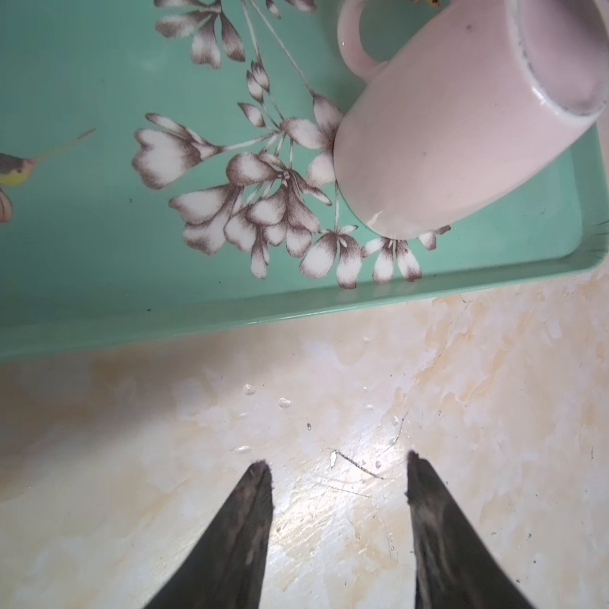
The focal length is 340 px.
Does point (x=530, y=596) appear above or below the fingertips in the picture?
Below

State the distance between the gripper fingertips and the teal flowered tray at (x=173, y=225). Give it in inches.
4.9 in

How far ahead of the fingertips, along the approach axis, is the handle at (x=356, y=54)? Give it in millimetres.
174 mm

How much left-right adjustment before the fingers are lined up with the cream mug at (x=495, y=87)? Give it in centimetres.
Right 5.3 cm

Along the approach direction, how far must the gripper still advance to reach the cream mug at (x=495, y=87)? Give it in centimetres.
6.9 cm

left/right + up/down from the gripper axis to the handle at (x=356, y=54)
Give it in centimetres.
Right 1.2 cm; up 11.4 cm

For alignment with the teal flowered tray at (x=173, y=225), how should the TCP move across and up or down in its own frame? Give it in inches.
Left 2.9 in; up 1.7 in

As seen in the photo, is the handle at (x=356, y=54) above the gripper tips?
Yes

